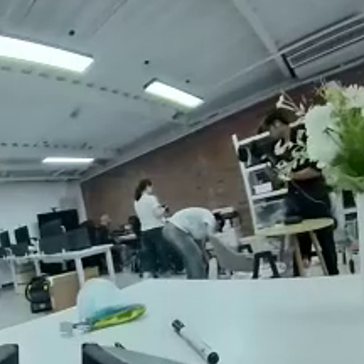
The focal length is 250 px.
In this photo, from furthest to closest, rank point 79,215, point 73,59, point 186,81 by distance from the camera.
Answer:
point 79,215 > point 186,81 > point 73,59

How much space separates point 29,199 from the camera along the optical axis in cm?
410.6

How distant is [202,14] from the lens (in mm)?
2696

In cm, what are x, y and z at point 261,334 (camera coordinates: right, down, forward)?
(13.9, 21.9, 38.3)

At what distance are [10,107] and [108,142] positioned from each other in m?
2.48

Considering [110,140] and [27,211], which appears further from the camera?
[110,140]

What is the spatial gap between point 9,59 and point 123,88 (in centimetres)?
171.4

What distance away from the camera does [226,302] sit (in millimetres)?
556

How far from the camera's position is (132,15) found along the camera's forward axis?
2.35 m

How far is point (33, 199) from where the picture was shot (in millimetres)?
4165

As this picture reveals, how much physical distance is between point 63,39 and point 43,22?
0.32m

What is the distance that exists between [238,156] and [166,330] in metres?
4.06

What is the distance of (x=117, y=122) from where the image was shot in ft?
15.07

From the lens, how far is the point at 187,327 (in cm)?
43.8

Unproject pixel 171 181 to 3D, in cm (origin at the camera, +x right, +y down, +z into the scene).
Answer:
(-21.9, -1.8, 554.9)

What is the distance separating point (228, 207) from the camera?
4793 millimetres

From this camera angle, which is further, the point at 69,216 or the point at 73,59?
the point at 69,216
